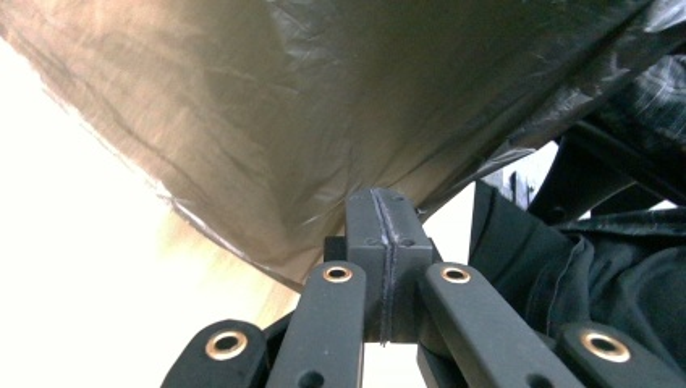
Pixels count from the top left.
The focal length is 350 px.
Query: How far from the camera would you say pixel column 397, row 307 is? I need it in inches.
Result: 3.2
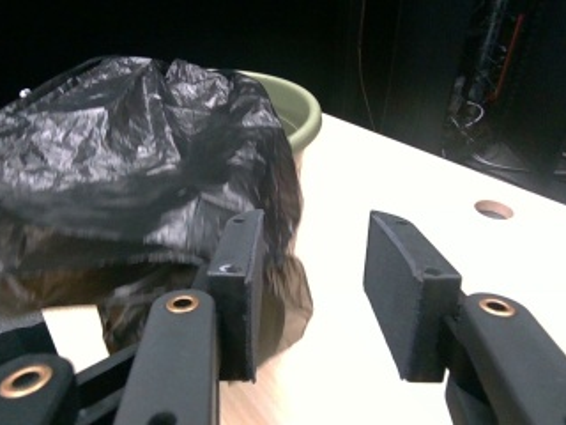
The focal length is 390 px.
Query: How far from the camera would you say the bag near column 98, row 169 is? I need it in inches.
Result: 6.7
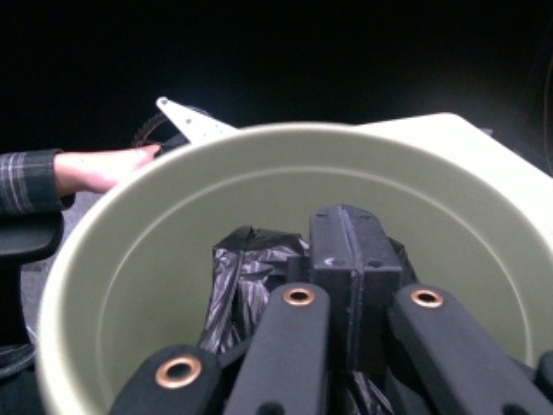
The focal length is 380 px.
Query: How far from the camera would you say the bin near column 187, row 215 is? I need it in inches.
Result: 9.1
